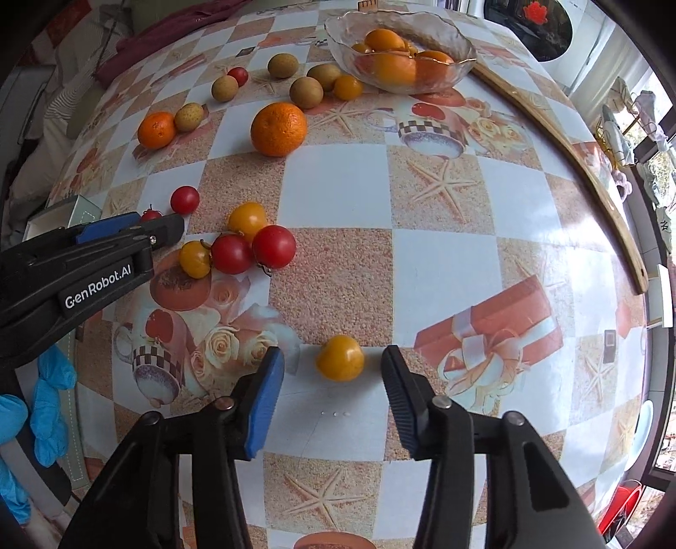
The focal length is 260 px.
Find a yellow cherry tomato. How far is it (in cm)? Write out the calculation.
Pixel: (340, 358)
Edges: (329, 379), (355, 339)
Apparent size = sqrt((355 - 329)^2 + (379 - 339)^2) = 48 px
Physical size: about 2.1 cm
Distance = focal length * physical size / apparent size = 260 * 2.1 / 48 = 11.4 cm
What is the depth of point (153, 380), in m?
0.13
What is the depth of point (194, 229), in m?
0.15
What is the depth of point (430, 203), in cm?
13.9
